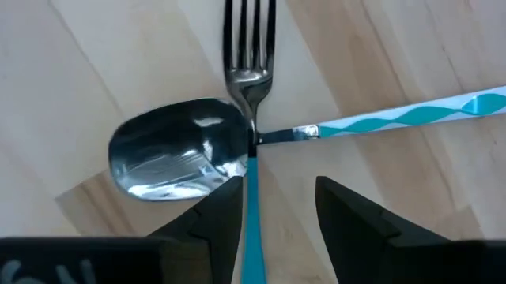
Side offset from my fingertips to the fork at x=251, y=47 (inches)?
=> left: 0.5 in
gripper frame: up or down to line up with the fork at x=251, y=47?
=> up
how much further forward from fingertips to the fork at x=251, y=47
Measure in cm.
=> about 2.6 cm
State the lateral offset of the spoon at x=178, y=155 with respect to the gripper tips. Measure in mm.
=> left: 43 mm
